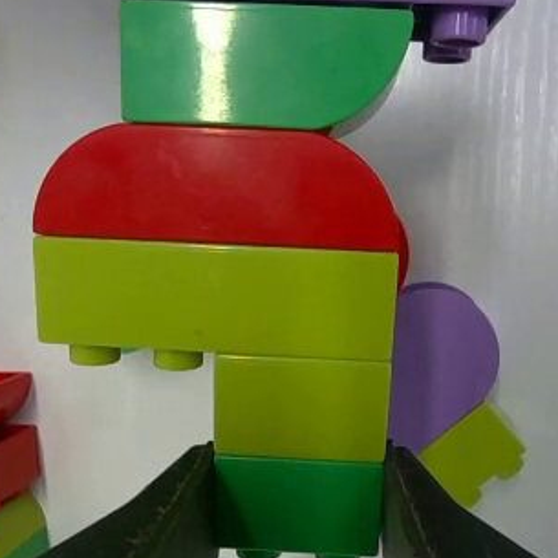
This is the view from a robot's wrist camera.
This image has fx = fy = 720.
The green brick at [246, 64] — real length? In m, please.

0.045 m.

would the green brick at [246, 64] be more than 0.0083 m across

Yep.

